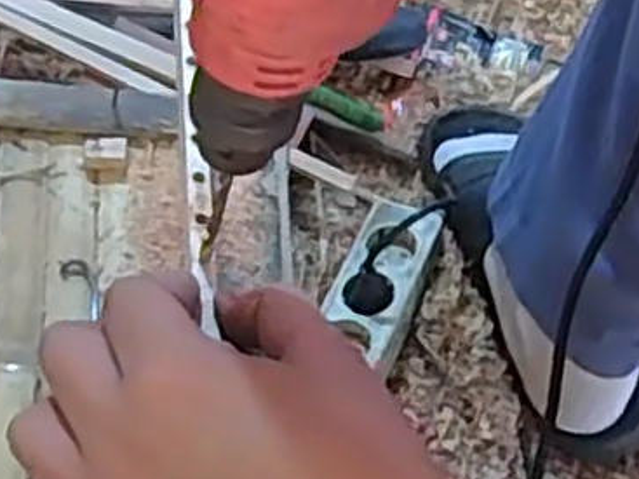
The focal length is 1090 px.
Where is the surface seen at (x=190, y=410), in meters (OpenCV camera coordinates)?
(-0.035, 0.046, 0.293)

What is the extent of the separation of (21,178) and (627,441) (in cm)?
53.9

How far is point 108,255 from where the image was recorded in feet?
1.303

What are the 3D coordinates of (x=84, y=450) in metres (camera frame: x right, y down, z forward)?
(-0.068, 0.060, 0.309)

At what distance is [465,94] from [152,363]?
2.241ft

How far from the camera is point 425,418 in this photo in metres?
0.788

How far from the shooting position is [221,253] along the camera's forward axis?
1.296 feet

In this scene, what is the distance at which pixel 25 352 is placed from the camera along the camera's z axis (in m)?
0.368

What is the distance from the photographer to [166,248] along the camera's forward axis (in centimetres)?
40.2

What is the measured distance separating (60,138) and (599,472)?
522 mm

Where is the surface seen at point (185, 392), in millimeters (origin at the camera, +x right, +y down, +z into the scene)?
(-37, 41, 294)

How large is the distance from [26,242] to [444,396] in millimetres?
462

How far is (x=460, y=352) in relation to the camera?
31.34 inches

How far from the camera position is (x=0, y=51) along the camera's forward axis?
2.908 feet

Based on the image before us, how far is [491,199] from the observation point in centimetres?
79.2

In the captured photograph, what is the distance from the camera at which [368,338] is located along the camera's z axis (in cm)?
77.6

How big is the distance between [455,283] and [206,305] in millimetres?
473
